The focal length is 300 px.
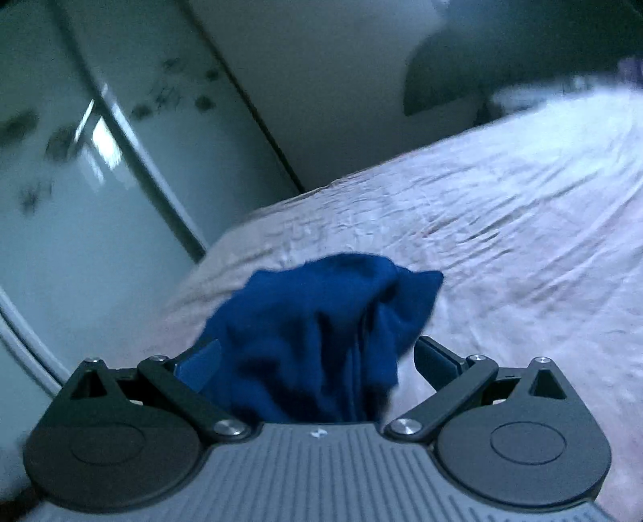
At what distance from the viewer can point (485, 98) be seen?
3.512ft

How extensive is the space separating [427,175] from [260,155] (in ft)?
4.17

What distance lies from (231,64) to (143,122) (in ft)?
2.46

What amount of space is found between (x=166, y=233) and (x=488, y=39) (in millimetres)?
1618

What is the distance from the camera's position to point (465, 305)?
0.741 ft

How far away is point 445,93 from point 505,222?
1.23 meters

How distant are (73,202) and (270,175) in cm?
106.5

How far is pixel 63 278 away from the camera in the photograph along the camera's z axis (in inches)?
26.17

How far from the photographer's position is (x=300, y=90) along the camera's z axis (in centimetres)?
140.0

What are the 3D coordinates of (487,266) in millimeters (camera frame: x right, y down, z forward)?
(153, -1, 243)

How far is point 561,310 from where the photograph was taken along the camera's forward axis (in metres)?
0.16

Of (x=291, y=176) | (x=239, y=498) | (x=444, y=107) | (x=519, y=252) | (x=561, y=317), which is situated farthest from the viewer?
(x=291, y=176)

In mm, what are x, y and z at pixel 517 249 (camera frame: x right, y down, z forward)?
(184, -17, 235)

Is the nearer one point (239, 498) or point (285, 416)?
point (239, 498)

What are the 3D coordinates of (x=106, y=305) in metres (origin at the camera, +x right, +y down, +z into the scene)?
(-0.685, 0.122, 0.777)

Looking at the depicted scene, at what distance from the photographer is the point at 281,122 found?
155.8cm

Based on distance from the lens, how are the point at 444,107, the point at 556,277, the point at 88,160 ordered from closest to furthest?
the point at 556,277 < the point at 88,160 < the point at 444,107

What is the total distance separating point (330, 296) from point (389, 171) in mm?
446

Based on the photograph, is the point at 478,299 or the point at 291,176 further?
the point at 291,176

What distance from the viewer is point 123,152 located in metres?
0.90

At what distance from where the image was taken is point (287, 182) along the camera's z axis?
1702 mm

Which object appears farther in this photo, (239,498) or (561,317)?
(561,317)

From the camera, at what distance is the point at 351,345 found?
21.4 cm
